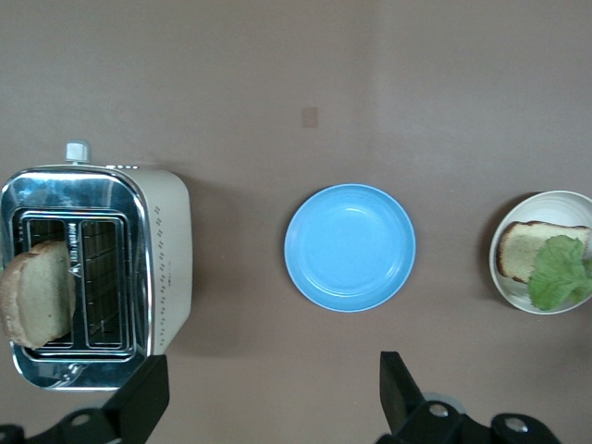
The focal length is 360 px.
<question>How much is the width of the blue plate? Use centimetres. Return JSON.</question>
<answer>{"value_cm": 19.8}</answer>
<question>What distance is there between the lettuce at (561, 275) and the blue plate at (350, 236)? Use centimetres. Return JSON.</question>
<answer>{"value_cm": 30.8}</answer>
